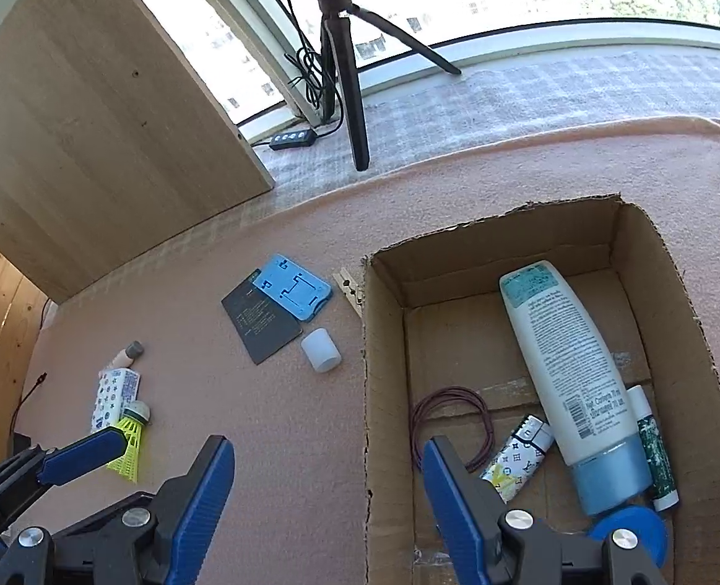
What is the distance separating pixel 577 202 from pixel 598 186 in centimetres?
10.7

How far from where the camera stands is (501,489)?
17.1 centimetres

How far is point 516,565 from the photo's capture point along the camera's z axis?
56 mm

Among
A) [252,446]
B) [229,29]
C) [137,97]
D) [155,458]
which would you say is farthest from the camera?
[229,29]

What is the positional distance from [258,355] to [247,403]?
41 millimetres

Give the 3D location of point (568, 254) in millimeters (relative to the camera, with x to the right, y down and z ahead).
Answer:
(132, -28, 217)

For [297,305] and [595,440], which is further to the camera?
[297,305]

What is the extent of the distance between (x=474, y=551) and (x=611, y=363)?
153mm

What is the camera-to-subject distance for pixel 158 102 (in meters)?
0.334

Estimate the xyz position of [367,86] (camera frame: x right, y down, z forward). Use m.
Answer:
(0.015, -0.268, 0.444)

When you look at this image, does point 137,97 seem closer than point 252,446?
No

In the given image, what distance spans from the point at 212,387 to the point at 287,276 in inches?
4.64

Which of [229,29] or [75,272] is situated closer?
[229,29]

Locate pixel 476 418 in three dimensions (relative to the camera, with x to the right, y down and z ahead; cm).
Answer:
(6.9, 7.1, 20.8)

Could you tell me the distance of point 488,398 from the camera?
8.23 inches

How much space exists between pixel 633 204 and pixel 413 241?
0.432 ft

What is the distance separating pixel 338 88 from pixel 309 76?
0.189 ft

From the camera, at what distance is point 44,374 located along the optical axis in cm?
48.9

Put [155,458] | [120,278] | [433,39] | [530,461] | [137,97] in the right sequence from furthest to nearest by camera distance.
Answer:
[120,278]
[433,39]
[137,97]
[155,458]
[530,461]

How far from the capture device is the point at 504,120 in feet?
1.109

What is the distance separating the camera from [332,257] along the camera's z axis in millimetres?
326

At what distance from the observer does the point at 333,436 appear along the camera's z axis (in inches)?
9.55

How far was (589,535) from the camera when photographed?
0.136m
